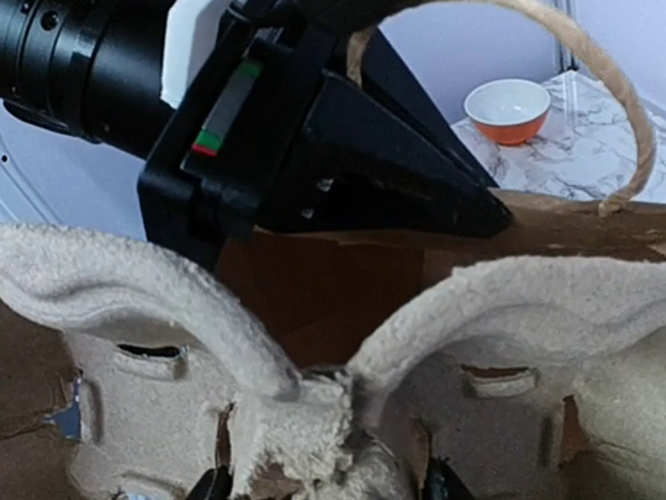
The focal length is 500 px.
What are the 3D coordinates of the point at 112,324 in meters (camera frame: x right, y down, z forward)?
(-0.037, 0.013, 0.080)

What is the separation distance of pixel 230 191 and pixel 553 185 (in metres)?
0.549

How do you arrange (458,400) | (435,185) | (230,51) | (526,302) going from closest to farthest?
(526,302), (458,400), (230,51), (435,185)

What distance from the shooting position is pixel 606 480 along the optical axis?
0.325 feet

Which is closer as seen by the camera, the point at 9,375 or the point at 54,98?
the point at 9,375

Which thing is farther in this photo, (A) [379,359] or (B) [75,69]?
(B) [75,69]

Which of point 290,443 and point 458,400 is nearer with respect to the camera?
point 290,443

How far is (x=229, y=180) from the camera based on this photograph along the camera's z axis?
0.108 m

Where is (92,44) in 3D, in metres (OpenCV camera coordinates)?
(-0.065, -0.056, 0.118)

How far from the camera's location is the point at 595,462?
102 mm

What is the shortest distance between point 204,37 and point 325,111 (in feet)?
0.114

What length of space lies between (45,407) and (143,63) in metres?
0.094

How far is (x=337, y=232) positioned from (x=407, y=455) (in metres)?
0.094

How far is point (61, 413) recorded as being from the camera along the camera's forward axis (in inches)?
4.47

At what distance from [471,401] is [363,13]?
3.01 inches

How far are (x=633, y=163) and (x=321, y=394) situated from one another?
0.624 meters

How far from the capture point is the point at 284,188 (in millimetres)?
137

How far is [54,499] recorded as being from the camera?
0.347 ft

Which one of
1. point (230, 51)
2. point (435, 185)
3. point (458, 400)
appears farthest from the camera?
point (435, 185)

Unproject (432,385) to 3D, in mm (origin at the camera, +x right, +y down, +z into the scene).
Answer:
(19, 26, 93)

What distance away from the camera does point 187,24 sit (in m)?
0.092

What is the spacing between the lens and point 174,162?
0.106 metres

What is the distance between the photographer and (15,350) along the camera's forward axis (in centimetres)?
10.2
